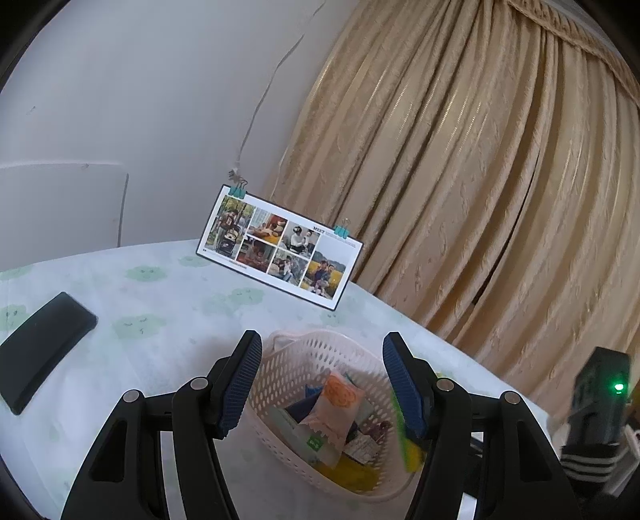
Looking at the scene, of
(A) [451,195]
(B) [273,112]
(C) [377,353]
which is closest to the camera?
(C) [377,353]

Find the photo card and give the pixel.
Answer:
(280, 248)

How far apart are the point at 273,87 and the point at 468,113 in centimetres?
79.7

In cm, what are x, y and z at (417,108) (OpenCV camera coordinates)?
(38.5, -64.4, 76.4)

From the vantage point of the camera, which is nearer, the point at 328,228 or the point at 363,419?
the point at 363,419

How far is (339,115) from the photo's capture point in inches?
37.84

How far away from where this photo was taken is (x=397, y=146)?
82.8cm

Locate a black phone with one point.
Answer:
(40, 348)

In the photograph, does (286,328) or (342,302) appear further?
(342,302)

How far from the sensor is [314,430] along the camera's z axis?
0.16m

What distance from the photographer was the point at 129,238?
69.3 centimetres

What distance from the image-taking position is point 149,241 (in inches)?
30.62

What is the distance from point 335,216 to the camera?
101.2cm

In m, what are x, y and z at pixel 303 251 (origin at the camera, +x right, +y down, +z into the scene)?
(-0.031, -0.036, 0.452)

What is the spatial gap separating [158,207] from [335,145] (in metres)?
0.78

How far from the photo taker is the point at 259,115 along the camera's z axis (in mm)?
874

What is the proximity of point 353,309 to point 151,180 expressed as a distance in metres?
0.78

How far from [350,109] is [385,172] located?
37.5 cm

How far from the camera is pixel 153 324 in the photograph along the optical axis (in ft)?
0.79
